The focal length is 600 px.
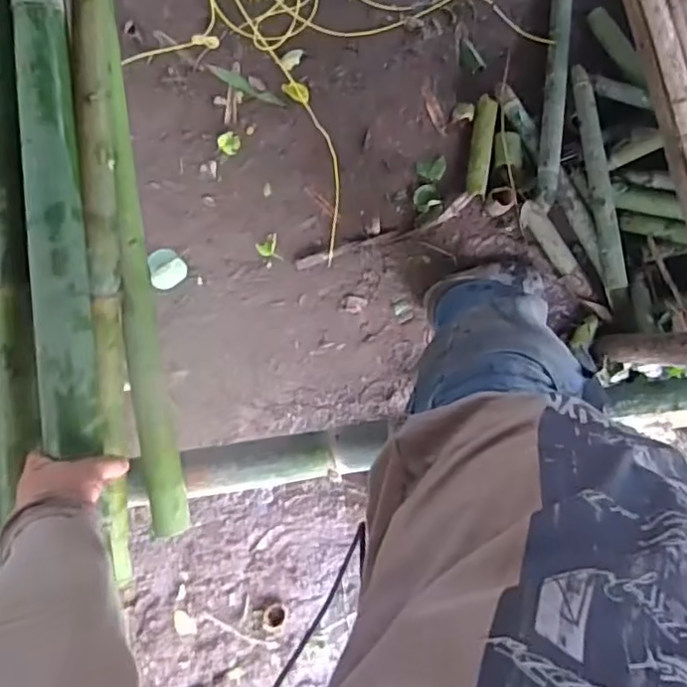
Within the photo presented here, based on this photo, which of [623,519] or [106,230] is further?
[106,230]

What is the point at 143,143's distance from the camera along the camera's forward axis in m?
1.324

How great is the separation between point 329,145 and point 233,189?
0.789 feet

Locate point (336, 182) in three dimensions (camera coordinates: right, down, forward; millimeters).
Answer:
(-15, -373, 1330)

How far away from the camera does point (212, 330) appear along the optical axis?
1.349m

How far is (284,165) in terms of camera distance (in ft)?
4.365

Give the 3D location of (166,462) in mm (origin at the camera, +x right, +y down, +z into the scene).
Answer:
(-219, 140, 809)

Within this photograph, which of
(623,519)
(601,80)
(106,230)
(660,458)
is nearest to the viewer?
(623,519)

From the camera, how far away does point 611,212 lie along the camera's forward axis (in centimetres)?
125.3

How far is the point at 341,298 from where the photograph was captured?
135.8 cm

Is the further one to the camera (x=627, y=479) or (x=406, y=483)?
(x=406, y=483)

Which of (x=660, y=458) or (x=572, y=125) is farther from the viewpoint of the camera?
(x=572, y=125)

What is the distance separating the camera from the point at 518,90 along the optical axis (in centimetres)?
129.0

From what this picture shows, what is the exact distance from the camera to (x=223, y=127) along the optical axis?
4.368 feet

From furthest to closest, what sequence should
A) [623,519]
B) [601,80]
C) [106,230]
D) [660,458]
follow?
[601,80], [106,230], [660,458], [623,519]

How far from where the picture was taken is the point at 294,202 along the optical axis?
4.410 ft

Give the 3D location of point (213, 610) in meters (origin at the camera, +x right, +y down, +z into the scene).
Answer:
(-0.257, 0.522, 1.355)

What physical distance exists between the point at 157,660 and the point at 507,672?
1.255 m

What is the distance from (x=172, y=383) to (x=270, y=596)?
0.483 metres

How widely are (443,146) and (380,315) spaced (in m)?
0.416

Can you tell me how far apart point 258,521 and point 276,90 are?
949 millimetres

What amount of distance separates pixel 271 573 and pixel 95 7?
111.3 cm

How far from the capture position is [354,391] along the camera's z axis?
1.374 m
